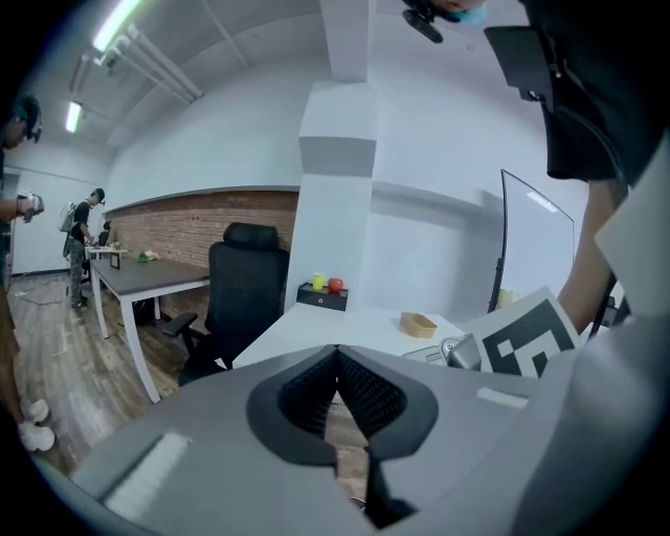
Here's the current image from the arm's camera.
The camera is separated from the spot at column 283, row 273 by 1.004 m.
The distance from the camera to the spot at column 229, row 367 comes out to 0.595 m.
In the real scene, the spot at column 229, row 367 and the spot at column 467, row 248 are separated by 1.642 m, point to point.
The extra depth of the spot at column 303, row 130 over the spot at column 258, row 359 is 0.387 m.
